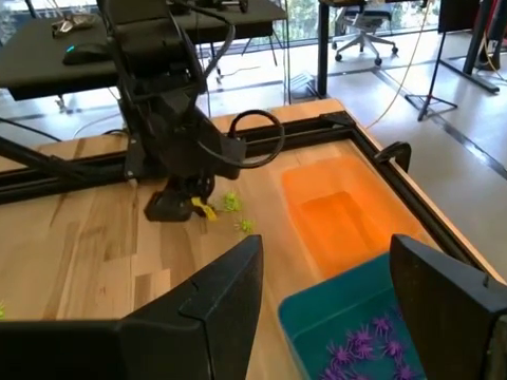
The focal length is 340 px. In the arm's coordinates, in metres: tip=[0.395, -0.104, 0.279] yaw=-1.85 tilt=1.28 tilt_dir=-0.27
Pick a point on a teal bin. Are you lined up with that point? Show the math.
Teal bin: at (318, 310)
Spot straight below the gripper: below the image
Gap right in the image ~ 0.005 m
Gap up in the image ~ 0.145 m
Image right, in the arm's axes = (cos(yaw), sin(yaw)) = (cos(-1.85), sin(-1.85)) = (-0.276, -0.961)
Image up, in the arm's axes = (-sin(yaw), cos(yaw)) = (0.961, -0.276)
Move = gap right * image right + gap up * image up = 0.005 * (-0.276, -0.961) + 0.145 * (0.961, -0.276) = (0.138, -0.045) m
Goal = tip + move = (0.395, -0.104) + (0.138, -0.045) = (0.533, -0.149) m
Distance to move = sqrt(0.138**2 + (-0.045)**2) = 0.145 m
Lined up (within 0.02 m)? 0.145 >= 0.02, so no
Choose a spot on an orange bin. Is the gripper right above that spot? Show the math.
Orange bin: at (336, 215)
Spot straight below the gripper: below the image
Gap right in the image ~ 0.040 m
Gap up in the image ~ 0.320 m
Image right, in the arm's axes = (cos(yaw), sin(yaw)) = (cos(-1.85), sin(-1.85)) = (-0.276, -0.961)
Image up, in the arm's axes = (-sin(yaw), cos(yaw)) = (0.961, -0.276)
Move = gap right * image right + gap up * image up = 0.040 * (-0.276, -0.961) + 0.320 * (0.961, -0.276) = (0.296, -0.127) m
Goal = tip + move = (0.395, -0.104) + (0.296, -0.127) = (0.691, -0.231) m
Distance to move = sqrt(0.296**2 + (-0.127)**2) = 0.322 m
Lined up (within 0.02 m)? 0.322 >= 0.02, so no
